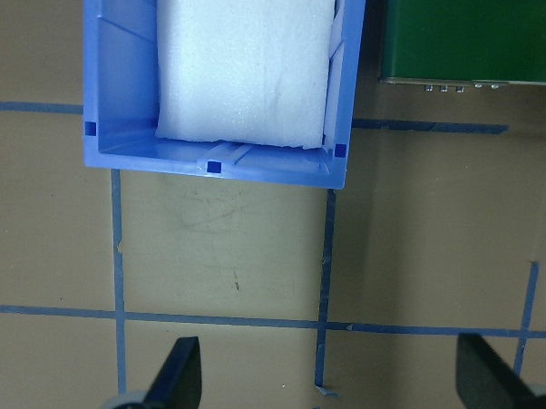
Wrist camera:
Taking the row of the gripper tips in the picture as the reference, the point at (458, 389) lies below it.
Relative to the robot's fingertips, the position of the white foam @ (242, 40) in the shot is higher.
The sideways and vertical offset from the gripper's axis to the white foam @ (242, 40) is 6.2 centimeters to the left and 17.7 centimeters up.
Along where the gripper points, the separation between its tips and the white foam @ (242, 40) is 26.1 centimeters.
